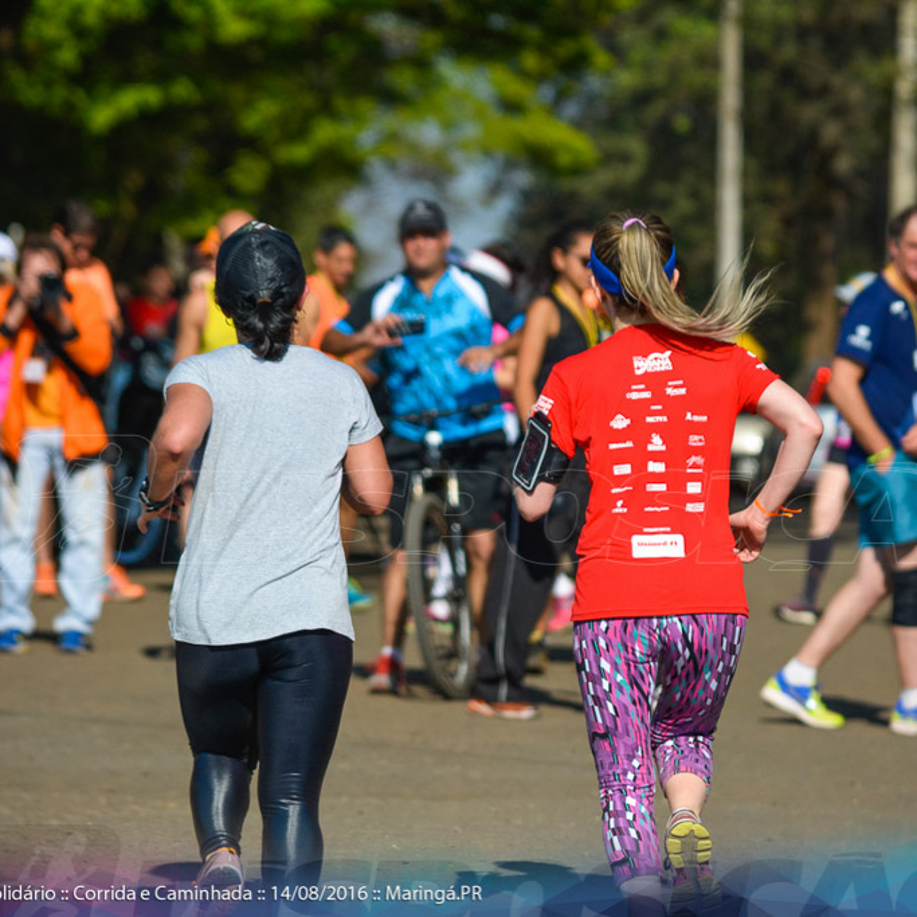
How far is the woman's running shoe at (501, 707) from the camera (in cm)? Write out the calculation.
Edge pixels: (467, 706), (537, 712)
Actual span parallel to the image plane ≈ 29.3 cm
Apparent span = √((537 - 467)² + (712 - 706)²) = 70 px
Focal length ≈ 3910 px
Depth = focal length × actual span / apparent span = 3910 × 29.3 / 70 = 1636.6 cm
